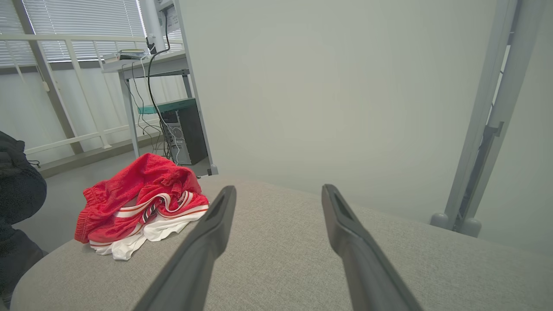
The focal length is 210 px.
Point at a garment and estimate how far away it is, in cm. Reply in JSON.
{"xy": [152, 191], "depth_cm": 40.8}
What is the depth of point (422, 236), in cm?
34.7
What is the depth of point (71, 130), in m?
2.025
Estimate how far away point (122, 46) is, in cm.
220.7
